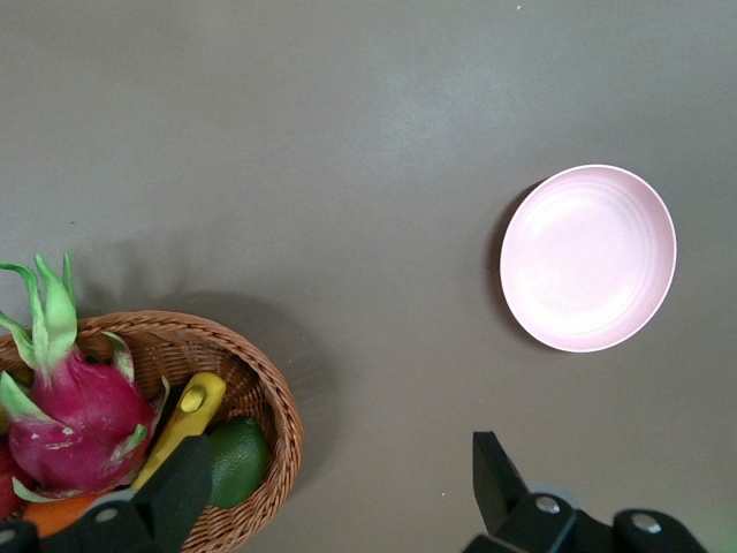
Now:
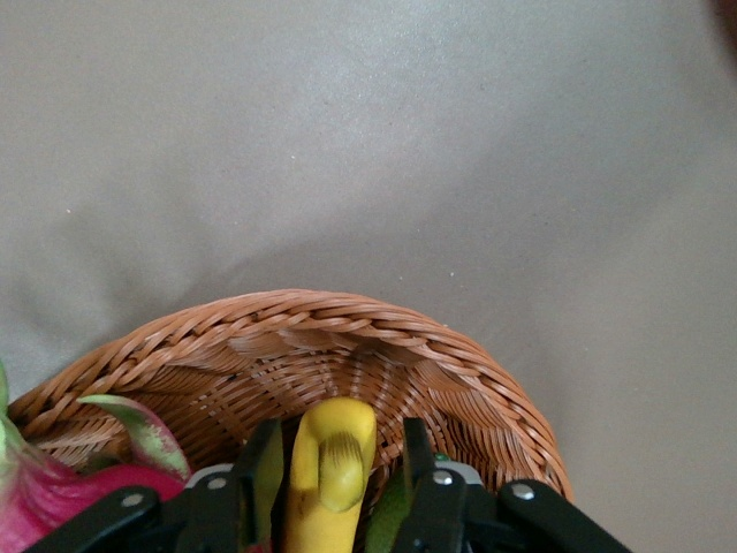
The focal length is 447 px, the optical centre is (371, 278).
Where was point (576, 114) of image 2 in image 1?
[396, 283]
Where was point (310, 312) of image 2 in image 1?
[213, 333]
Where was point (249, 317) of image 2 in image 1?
[187, 325]
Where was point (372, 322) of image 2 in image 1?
[238, 347]
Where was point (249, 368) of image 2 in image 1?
[181, 343]
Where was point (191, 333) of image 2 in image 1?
[160, 322]
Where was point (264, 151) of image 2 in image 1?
[231, 243]
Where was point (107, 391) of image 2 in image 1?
[115, 332]
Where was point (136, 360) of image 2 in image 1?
[132, 323]
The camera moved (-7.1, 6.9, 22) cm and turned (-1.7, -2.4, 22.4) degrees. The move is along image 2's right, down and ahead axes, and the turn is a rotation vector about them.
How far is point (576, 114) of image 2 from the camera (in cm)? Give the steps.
In image 1: (396, 283)
Lens distortion: small
Corrected for the turn = (396, 283) rotated by (1.7, 2.4, -22.4) degrees = (412, 256)
Parallax in x = 412 − 576 = -164 px
Pixels from centre = 412 − 371 = 41 px
Depth = (focal length × move right − pixels from centre × move ahead) ÷ parallax = (447 × (-7.1) − 41 × 22) ÷ (-164) = (-3173.7 − 902) ÷ (-164) = -4075.7 ÷ (-164) = 24.9 cm
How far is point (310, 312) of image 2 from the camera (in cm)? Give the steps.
In image 1: (213, 333)
Lens distortion: small
Corrected for the turn = (213, 333) rotated by (1.7, 2.4, -22.4) degrees = (264, 371)
Parallax in y = 371 − 312 = 59 px
Pixels from centre = 371 − 278 = 93 px
Depth = (focal length × move down − pixels from centre × move ahead) ÷ parallax = (447 × 6.9 − 93 × 22) ÷ 59 = (3084.3 − 2046) ÷ 59 = 1038.3 ÷ 59 = 17.6 cm
